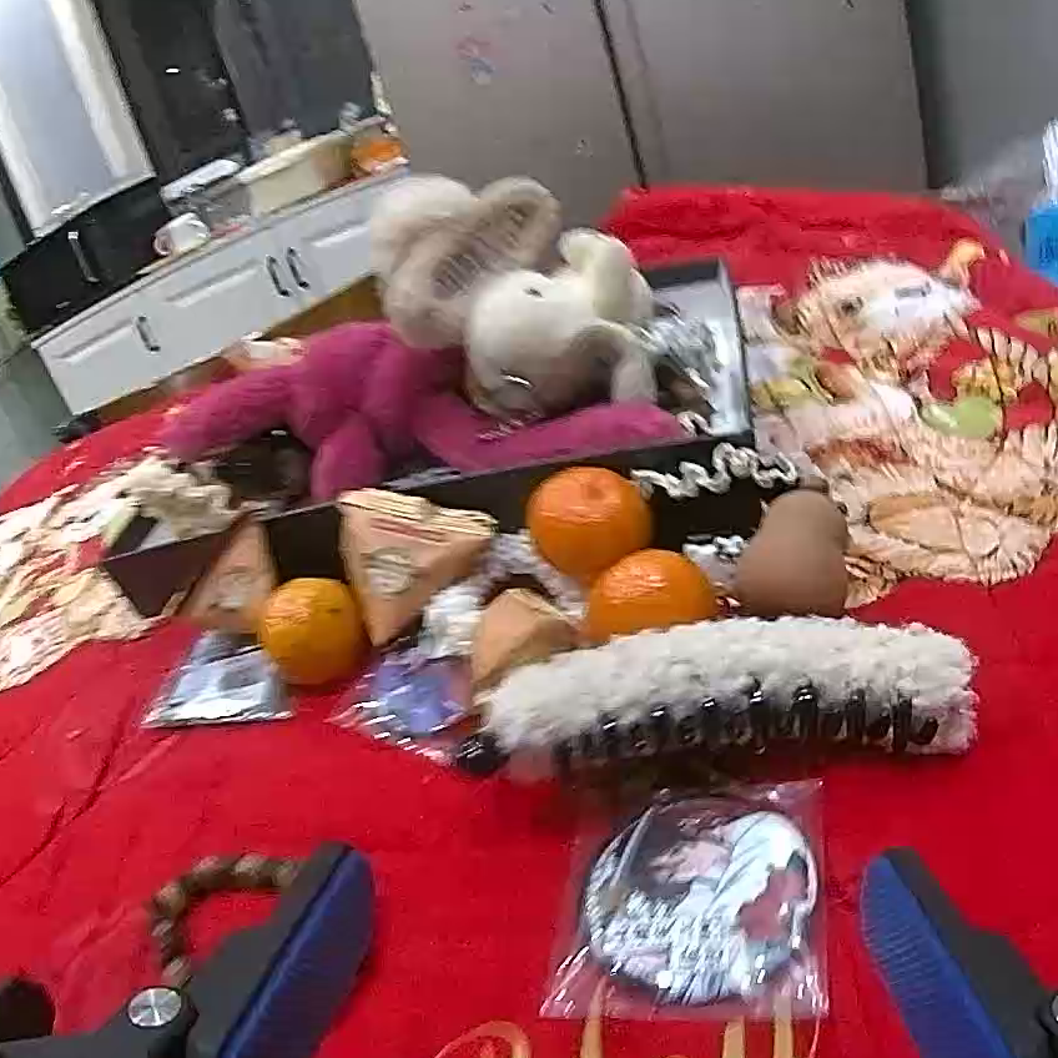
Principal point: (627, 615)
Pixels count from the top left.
### how far is the bagged round badge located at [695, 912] from the camera along each axis (x right, y down, z forward)? give three numbers in inches.
0.7, 2.5, 6.6

### If the camera's axes are x right, y down, z forward, what are the coordinates of the fluffy white hair clip relative to the camera, in inches?
1.2, 0.4, 7.1

